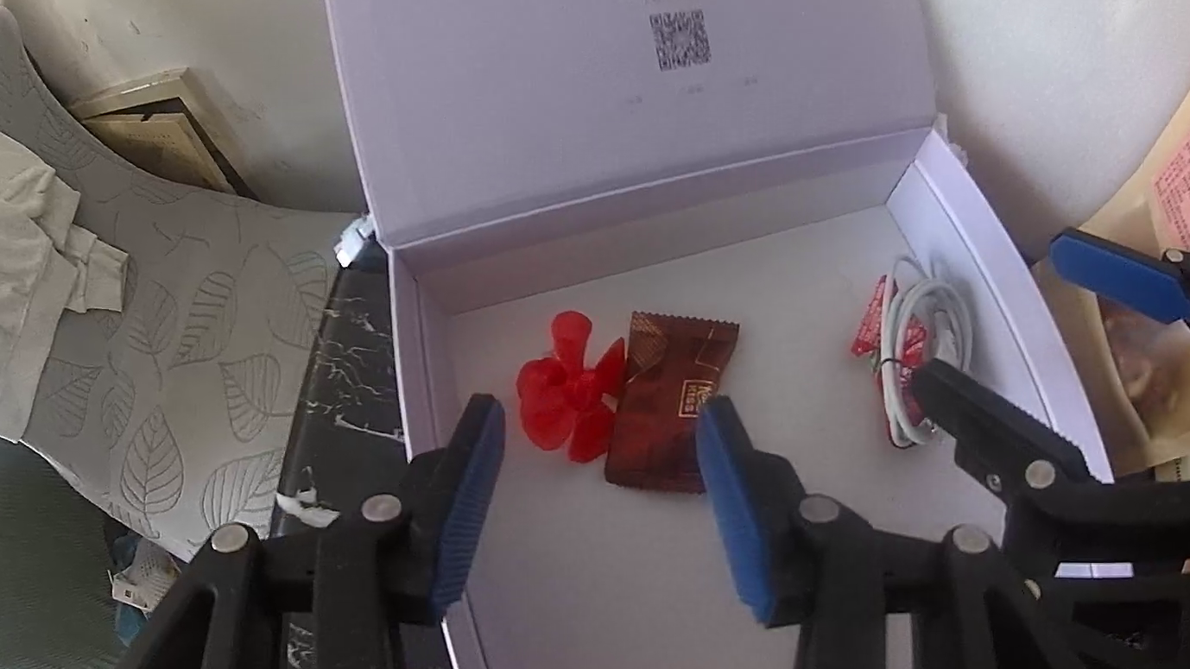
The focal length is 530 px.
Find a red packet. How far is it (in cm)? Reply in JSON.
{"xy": [871, 326], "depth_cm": 18.6}
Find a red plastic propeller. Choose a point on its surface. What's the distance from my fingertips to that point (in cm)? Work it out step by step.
Where the fingertips would meet: pixel (601, 399), depth ≈ 13.1 cm
Red plastic propeller: pixel (565, 395), depth ≈ 16.9 cm
Ahead = object depth − fingertip depth = 16.9 − 13.1 = 3.8 cm
Right of the fingertips ≈ -1.2 cm
Down from the fingertips ≈ 0.9 cm
Distance = √(ahead² + right² + down²) = √(3.8² + (-1.2)² + 0.9²) = 4.1 cm
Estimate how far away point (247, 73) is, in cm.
50.5
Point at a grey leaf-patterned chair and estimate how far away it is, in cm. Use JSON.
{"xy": [146, 313], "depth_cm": 48.9}
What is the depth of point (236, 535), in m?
0.06
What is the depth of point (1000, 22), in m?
0.16
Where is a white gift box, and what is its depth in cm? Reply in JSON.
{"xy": [422, 313], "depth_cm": 17.9}
